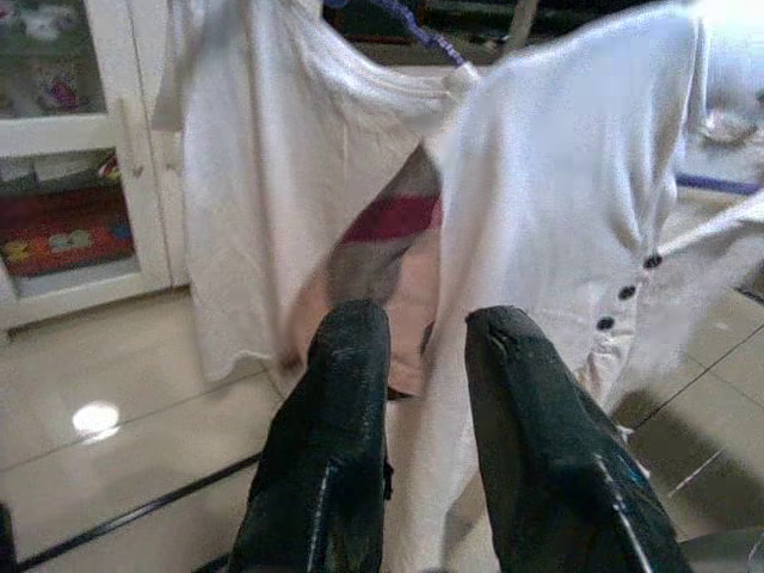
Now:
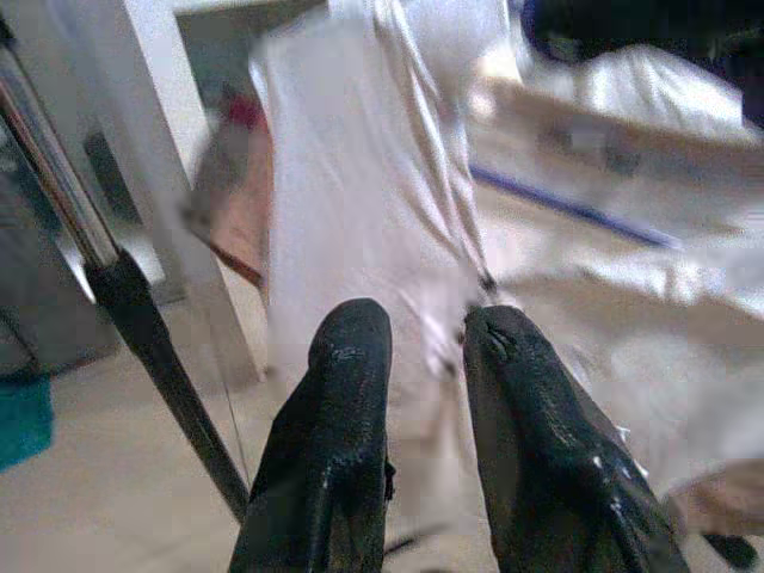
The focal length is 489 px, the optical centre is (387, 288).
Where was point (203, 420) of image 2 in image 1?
out of view
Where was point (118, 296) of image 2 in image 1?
out of view
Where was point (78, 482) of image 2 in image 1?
out of view
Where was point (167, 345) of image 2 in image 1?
out of view
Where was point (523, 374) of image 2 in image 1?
on the gripper
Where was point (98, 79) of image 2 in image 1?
out of view
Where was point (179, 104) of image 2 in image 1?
out of view
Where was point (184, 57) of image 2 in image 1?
out of view
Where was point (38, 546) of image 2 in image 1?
out of view
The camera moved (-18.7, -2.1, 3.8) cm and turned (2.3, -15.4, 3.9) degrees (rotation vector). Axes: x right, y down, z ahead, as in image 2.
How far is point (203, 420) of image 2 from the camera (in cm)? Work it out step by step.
In image 1: out of view, so can't triangulate
Estimated depth ≈ 39.3 cm
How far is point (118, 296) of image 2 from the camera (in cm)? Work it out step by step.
In image 1: out of view, so can't triangulate
Estimated depth ≈ 30.4 cm
